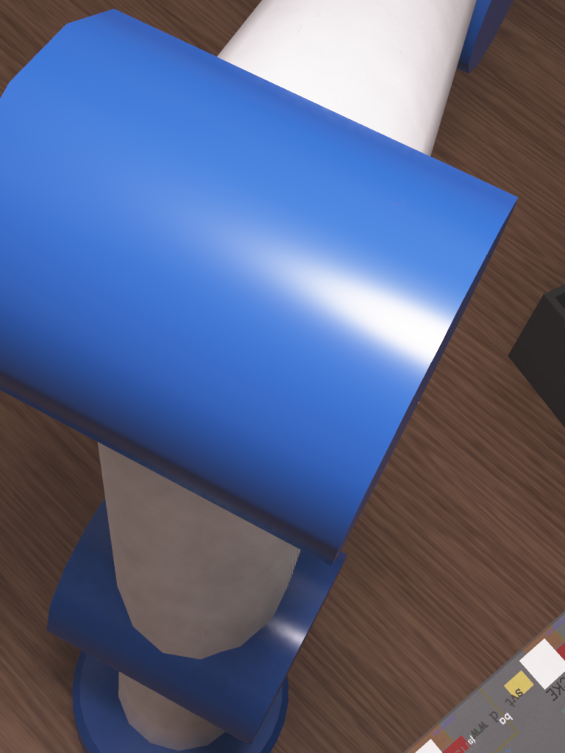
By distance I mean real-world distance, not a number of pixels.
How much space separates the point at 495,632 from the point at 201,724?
8.50 inches

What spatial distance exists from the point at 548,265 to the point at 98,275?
25.93 inches

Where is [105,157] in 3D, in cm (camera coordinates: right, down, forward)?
(-3.3, -4.1, 20.3)

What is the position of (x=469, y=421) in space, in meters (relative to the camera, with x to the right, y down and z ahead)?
(0.127, 0.031, 0.732)

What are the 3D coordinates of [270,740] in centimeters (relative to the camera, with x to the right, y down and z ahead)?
(-0.6, 19.3, 57.0)

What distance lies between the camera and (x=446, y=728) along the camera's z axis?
13.44 inches

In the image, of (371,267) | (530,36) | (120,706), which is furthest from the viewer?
(530,36)

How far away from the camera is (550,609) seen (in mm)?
668

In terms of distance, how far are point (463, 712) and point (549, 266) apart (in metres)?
0.527

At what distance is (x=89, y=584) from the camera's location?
0.424 metres

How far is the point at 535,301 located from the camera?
2.606ft

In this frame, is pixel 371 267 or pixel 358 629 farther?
pixel 358 629

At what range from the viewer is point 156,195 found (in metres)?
0.201

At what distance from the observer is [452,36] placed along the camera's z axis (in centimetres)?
34.5

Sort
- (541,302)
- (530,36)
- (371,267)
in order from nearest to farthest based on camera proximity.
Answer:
(371,267) → (541,302) → (530,36)

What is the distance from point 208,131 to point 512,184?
0.684m

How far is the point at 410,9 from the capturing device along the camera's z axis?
31.8cm

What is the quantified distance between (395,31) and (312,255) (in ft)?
0.425

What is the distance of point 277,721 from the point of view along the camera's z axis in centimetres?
57.6

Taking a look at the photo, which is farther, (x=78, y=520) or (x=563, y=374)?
(x=563, y=374)

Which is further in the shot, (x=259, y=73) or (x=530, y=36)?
(x=530, y=36)

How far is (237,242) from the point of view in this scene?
0.199 meters

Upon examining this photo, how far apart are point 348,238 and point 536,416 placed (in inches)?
22.44
